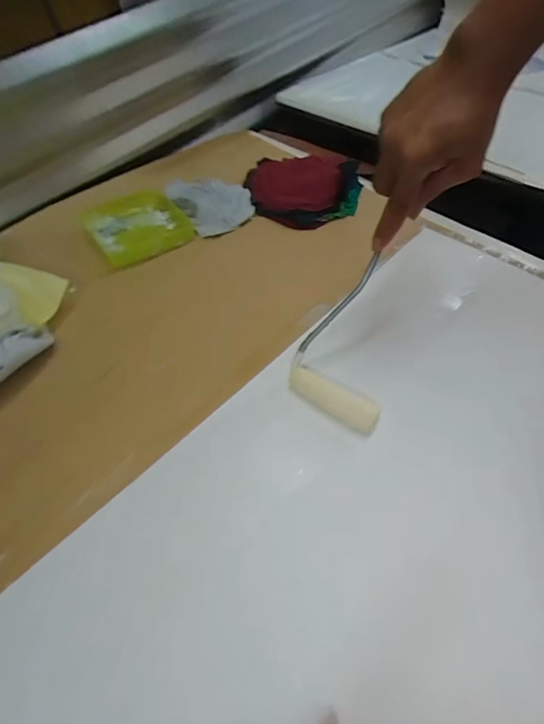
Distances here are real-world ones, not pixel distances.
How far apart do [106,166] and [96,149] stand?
3.1cm

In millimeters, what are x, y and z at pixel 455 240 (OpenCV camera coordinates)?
(270, -178, 560)

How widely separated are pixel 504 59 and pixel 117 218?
513 mm

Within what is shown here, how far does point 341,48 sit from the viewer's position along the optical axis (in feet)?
3.034

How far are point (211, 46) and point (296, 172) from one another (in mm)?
273

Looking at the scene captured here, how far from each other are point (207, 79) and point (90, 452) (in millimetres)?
706

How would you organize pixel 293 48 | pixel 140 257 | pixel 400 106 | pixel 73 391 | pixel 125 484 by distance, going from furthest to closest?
pixel 293 48, pixel 140 257, pixel 73 391, pixel 125 484, pixel 400 106

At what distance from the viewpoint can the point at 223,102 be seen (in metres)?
0.759

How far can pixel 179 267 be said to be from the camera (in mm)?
526

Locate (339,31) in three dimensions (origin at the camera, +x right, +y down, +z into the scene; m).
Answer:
(0.158, -0.770, 0.886)

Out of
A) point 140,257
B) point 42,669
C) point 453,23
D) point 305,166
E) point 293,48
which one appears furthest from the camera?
point 453,23

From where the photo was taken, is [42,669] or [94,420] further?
[94,420]

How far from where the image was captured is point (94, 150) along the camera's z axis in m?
0.664

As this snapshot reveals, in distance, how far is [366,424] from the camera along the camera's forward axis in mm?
393

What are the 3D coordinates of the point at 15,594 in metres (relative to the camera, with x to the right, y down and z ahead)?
(-0.199, 0.181, 0.296)

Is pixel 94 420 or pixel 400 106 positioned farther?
pixel 94 420

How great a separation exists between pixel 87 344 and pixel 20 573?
0.230 m

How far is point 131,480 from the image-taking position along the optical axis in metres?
0.356

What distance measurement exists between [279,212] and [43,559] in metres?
0.524

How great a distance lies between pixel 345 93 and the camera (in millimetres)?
814

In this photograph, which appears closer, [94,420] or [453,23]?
[94,420]

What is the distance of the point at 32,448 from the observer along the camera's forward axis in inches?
14.26

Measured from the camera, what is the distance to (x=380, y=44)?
1020 millimetres
